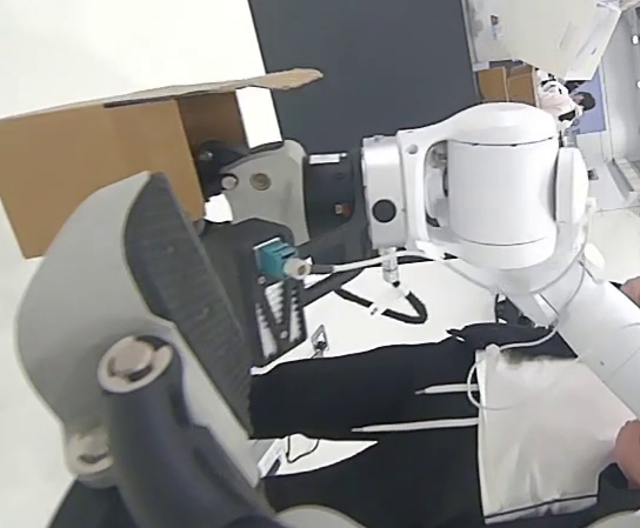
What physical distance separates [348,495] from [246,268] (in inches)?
35.79

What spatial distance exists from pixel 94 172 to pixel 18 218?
5.7cm

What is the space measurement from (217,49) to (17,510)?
0.510 meters

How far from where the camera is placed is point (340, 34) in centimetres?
129.3

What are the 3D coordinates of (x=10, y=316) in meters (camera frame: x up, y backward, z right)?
(-0.036, -0.470, -0.218)

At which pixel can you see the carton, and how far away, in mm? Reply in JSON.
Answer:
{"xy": [91, 156], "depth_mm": 349}

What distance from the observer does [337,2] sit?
1.275 metres

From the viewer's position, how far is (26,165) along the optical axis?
0.359 m

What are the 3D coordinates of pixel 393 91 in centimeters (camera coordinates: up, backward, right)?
(40.2, -128.9, 16.4)

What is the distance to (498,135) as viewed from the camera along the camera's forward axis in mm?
338

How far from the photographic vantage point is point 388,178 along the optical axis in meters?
0.348

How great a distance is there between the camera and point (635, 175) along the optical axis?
652.8 cm

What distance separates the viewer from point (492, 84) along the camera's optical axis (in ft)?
4.182

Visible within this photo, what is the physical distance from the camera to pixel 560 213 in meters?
0.364
